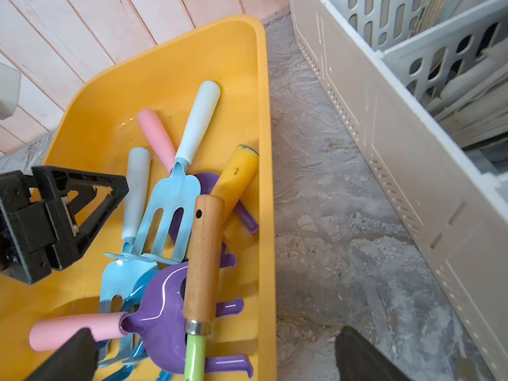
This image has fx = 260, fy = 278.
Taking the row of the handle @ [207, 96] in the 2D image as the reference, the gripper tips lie below it.
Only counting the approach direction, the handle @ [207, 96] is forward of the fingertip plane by 0.240 m.
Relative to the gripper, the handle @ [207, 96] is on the left.
